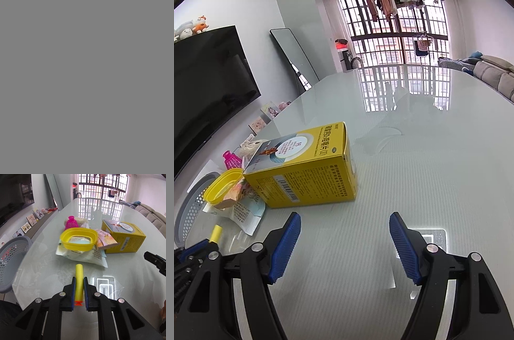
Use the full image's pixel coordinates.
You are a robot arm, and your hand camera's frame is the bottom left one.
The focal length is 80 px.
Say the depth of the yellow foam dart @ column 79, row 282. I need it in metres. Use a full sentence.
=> The z-distance from the camera to the yellow foam dart @ column 79, row 282 is 0.110m.
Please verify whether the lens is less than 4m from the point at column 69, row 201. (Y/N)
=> Y.
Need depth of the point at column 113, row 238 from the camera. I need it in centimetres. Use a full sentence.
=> Seen from the camera, the point at column 113, row 238 lies at a depth of 13.7cm.
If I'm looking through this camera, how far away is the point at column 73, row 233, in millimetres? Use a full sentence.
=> Measured from the camera, the point at column 73, row 233 is 178mm away.
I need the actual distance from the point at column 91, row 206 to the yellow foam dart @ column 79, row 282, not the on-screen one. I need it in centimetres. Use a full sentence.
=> In the real scene, the point at column 91, row 206 and the yellow foam dart @ column 79, row 282 are separated by 57.8cm, point to point.
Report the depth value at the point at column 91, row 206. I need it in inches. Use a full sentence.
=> The estimated depth of the point at column 91, row 206 from the camera is 19.6in.
